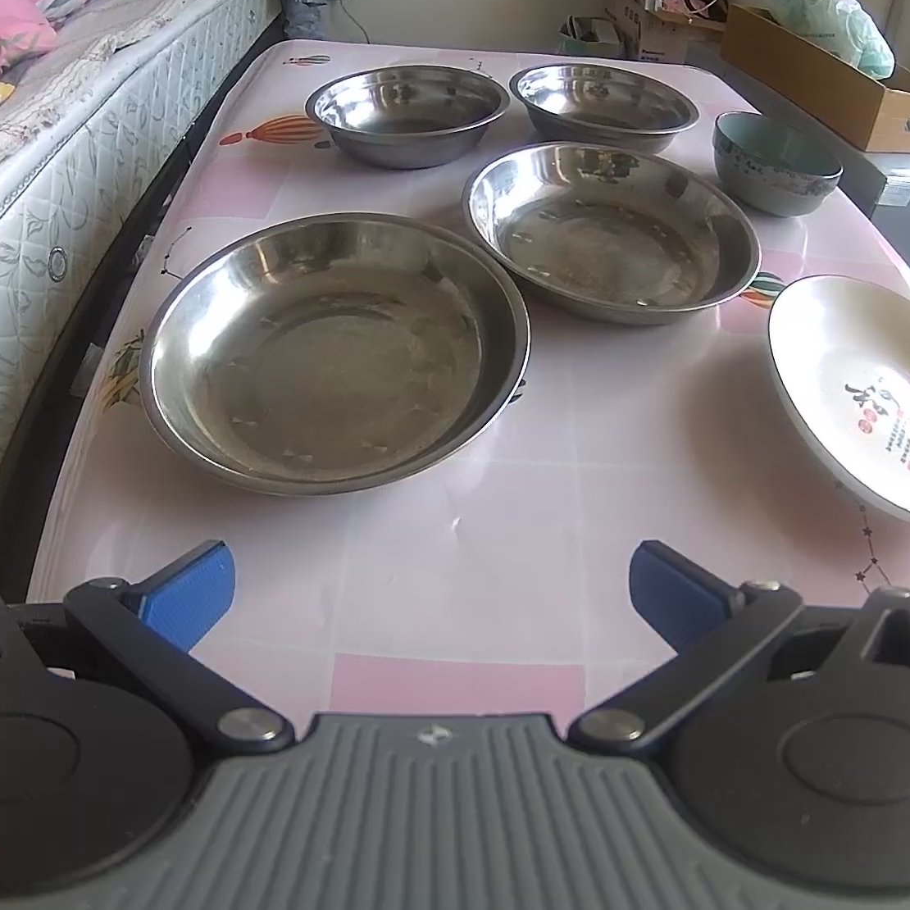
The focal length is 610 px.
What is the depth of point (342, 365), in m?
0.33
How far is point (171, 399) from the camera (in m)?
0.28
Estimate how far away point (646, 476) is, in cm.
28.3
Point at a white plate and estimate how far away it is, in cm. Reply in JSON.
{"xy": [884, 393], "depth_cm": 30.3}
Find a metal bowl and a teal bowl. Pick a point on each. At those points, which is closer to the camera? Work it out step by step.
Metal bowl: at (333, 352), depth ≈ 33.1 cm
Teal bowl: at (770, 167), depth ≈ 38.7 cm
Compare the depths: 33.1 < 38.7
Closer: metal bowl
